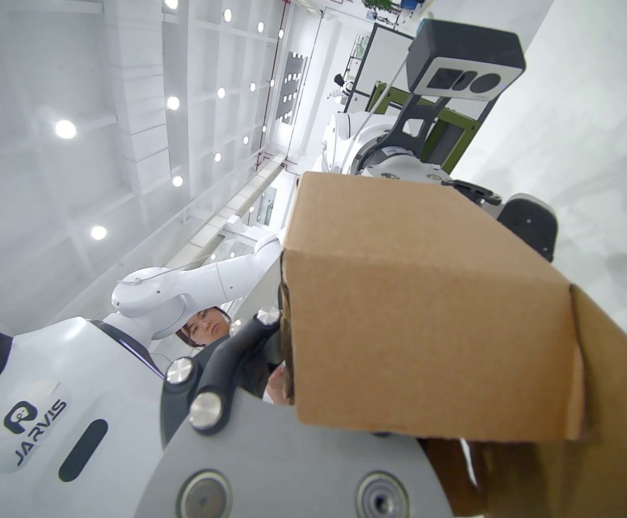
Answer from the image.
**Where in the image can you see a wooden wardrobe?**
Not found.

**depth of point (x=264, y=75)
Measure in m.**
5.44 m.

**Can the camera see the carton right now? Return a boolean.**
True

